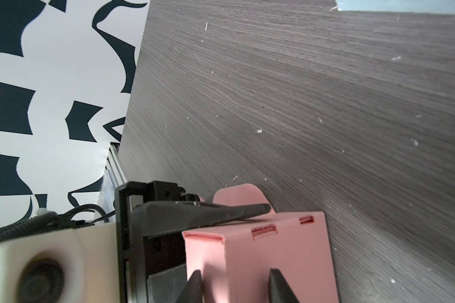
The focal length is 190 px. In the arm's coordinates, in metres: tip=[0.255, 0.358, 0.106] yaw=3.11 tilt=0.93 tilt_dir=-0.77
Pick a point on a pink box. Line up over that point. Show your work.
Pink box: at (271, 257)
Going straight down, the gripper lands at: (234, 279)
Offset right in the picture ~ 0.011 m
Offset up in the picture ~ 0.008 m
Picture right, in the arm's axes = (cos(yaw), sin(yaw)) = (cos(3.11), sin(3.11)) = (-1.000, 0.032)
Picture up, in the arm's axes = (-sin(yaw), cos(yaw)) = (-0.032, -1.000)
Move = offset right * picture right + offset up * picture up = 0.011 * (-1.000, 0.032) + 0.008 * (-0.032, -1.000) = (-0.011, -0.008) m
New position = tip + move = (0.255, 0.358) + (-0.011, -0.008) = (0.244, 0.350) m
Distance to move = sqrt((-0.011)**2 + (-0.008)**2) = 0.014 m
Lined up before moving (within 0.02 m)? 0.014 < 0.02, so yes
